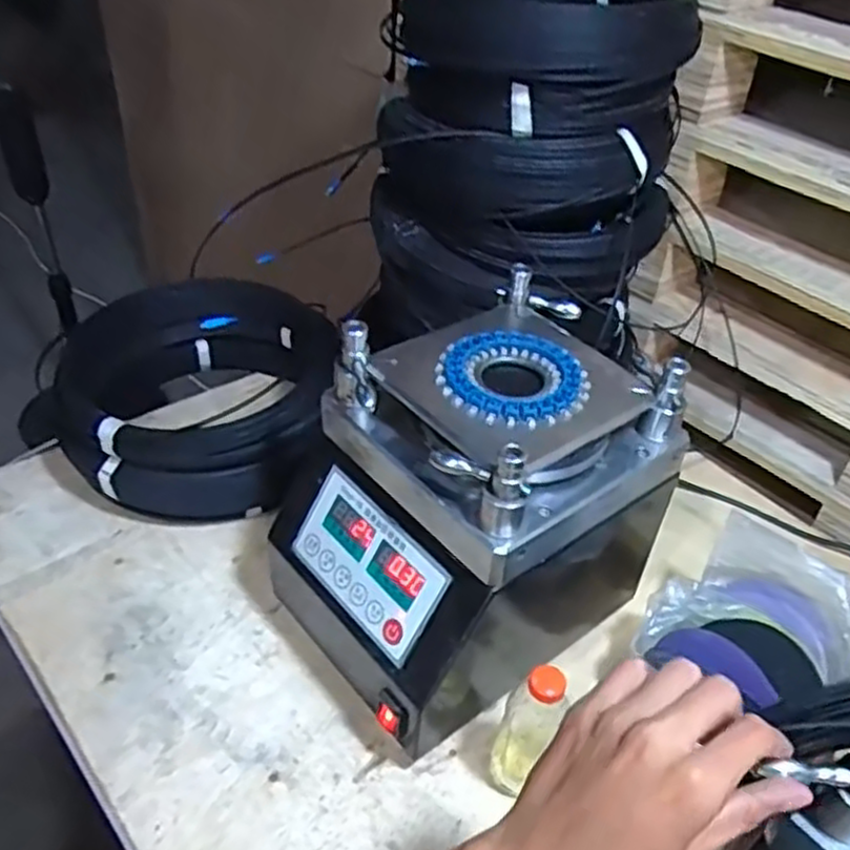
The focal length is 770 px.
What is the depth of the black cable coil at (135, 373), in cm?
88.6
